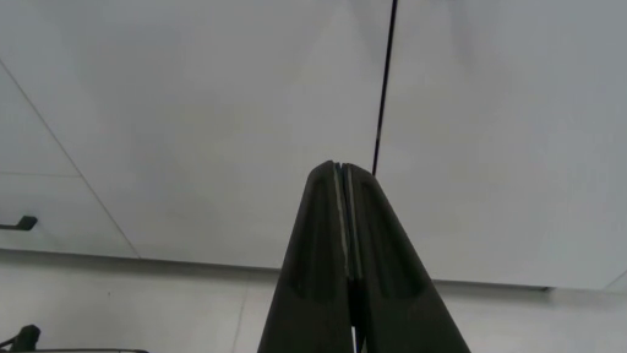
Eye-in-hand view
### Guess how far the point at (522, 324) is from the lens. Use centimetres.
Its depth is about 70.9 centimeters.

### Which of the point at (162, 297) and the point at (556, 212) is at the front, depth-wise?
The point at (556, 212).

### Is the point at (210, 338) less than 30 centimeters away from where the picture was taken? Answer yes or no.
no

### Which is nearer to the camera, would you say: the point at (156, 27) or the point at (615, 201)?
Looks like the point at (156, 27).

